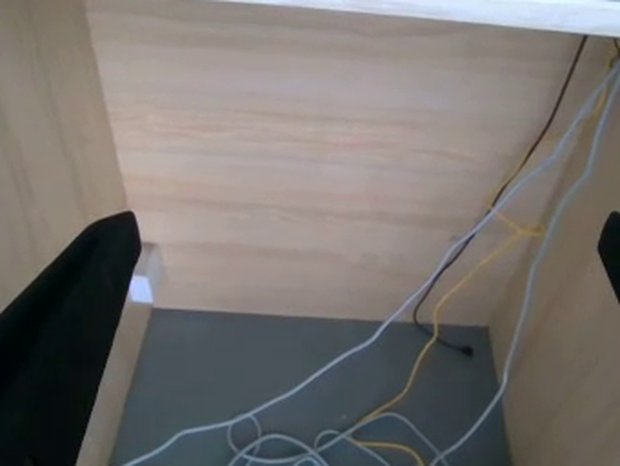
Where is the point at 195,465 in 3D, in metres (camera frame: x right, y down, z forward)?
(-0.212, 0.437, 1.153)

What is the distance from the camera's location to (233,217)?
116.7cm

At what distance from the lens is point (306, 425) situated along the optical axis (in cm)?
120.7

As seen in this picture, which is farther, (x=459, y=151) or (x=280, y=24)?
(x=459, y=151)

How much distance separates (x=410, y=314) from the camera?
1348 millimetres

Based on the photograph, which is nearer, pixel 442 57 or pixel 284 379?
pixel 442 57

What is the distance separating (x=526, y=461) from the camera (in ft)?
3.68

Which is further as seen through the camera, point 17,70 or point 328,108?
point 328,108

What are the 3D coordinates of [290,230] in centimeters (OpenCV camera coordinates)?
(-3.5, -0.3, 118.6)

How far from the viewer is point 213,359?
129.3cm

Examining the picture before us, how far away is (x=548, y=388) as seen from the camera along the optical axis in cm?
105.5

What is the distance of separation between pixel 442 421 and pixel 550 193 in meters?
0.50

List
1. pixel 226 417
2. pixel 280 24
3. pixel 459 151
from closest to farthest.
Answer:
pixel 280 24 < pixel 459 151 < pixel 226 417

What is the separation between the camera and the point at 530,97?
94.6 centimetres

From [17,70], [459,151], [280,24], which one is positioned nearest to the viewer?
[17,70]

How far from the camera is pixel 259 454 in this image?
1.17 m

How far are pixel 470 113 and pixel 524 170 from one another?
0.15m

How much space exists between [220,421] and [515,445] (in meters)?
0.58

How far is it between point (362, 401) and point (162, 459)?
0.40 meters

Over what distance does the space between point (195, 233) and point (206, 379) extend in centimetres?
30.5

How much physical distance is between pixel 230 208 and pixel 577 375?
0.66 meters

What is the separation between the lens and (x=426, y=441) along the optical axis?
1191 mm

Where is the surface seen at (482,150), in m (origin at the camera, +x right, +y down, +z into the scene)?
(0.290, -0.136, 1.021)
